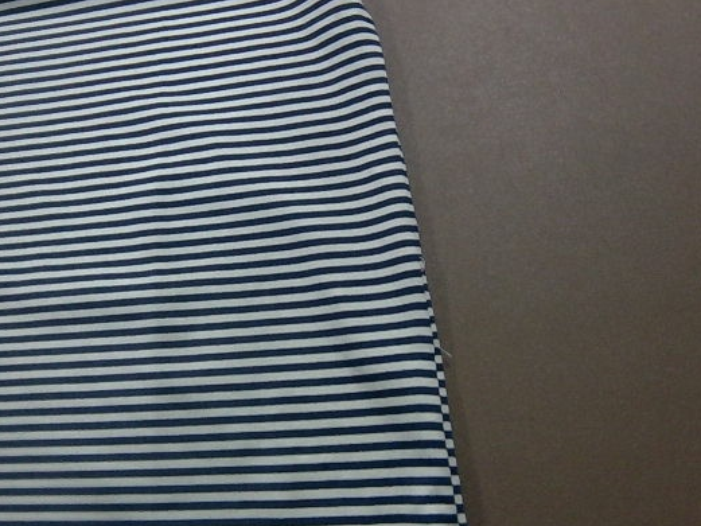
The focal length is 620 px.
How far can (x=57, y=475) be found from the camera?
242 millimetres

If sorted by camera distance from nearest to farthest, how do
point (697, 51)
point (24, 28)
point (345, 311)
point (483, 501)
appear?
point (483, 501) → point (345, 311) → point (697, 51) → point (24, 28)

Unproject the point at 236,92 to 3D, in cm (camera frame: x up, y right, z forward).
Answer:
(7.9, -5.3, 28.9)

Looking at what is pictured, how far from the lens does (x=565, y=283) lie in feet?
0.793

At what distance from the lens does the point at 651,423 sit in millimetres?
222

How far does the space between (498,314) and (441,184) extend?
0.059 meters

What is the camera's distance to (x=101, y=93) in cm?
29.9

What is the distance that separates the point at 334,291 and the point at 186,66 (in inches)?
5.40

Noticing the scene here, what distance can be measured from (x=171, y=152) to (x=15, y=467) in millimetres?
147

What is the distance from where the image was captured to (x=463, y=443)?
0.229 m

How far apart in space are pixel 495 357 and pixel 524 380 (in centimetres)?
1.3

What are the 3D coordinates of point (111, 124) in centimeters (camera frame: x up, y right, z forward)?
(6.5, -11.2, 29.2)

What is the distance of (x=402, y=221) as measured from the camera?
0.250 meters

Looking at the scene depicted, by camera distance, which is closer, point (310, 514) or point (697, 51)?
point (310, 514)

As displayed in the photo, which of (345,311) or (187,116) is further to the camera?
(187,116)

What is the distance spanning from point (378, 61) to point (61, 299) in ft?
0.564

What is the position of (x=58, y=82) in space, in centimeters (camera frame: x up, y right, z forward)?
(8.8, -14.3, 30.5)

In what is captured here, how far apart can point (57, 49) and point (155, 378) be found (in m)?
0.180

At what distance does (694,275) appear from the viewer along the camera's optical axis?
0.236 meters

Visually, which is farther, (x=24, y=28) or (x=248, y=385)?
(x=24, y=28)

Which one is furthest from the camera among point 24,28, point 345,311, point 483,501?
point 24,28

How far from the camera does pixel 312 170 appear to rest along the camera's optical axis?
0.268 m

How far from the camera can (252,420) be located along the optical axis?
23.7cm
